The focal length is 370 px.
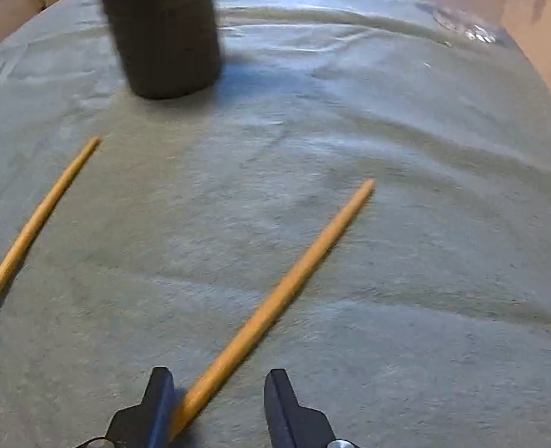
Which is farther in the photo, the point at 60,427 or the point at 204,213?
the point at 204,213

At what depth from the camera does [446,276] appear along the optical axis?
5.98 inches

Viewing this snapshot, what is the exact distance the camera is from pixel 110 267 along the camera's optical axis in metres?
0.154

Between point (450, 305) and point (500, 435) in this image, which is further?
point (450, 305)

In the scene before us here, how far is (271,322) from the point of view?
5.43 inches

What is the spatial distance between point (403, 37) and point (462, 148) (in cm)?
15.9

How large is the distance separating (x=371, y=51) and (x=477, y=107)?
96 mm

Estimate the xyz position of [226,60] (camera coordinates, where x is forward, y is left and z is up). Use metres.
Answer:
(0.264, 0.033, 0.128)

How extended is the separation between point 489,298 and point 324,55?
0.210 metres

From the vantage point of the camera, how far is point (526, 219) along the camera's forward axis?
17.3 centimetres

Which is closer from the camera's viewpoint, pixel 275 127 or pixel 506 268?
pixel 506 268

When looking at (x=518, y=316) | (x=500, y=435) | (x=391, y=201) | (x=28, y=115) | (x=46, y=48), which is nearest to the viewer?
(x=500, y=435)

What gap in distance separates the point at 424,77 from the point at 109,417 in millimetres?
296

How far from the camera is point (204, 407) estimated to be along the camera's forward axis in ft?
0.388

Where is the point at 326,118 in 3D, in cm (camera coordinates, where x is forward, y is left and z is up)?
(21.6, -3.2, 6.4)

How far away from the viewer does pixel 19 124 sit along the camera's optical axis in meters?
0.234

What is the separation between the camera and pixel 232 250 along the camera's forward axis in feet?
0.523

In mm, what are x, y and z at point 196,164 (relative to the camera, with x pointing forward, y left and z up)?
(193, 41, 33)

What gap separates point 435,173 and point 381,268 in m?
0.074

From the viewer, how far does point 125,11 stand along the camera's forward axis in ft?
0.584

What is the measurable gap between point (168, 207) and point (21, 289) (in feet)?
0.281

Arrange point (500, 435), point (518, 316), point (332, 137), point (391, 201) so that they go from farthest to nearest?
point (332, 137)
point (391, 201)
point (518, 316)
point (500, 435)

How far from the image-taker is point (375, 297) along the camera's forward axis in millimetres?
146
